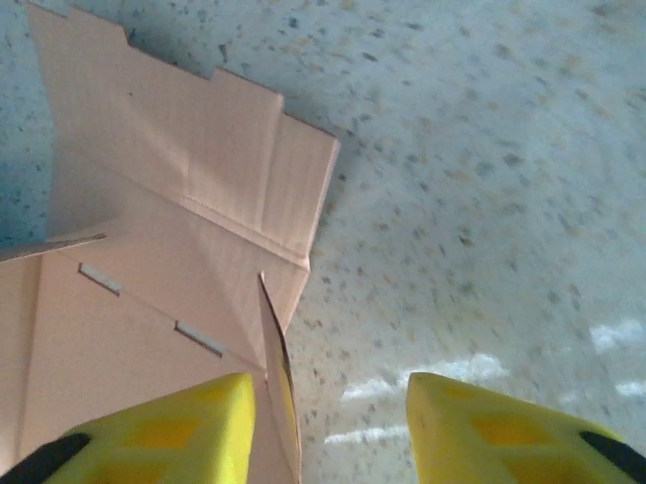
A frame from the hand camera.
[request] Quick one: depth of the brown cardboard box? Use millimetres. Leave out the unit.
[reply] 126
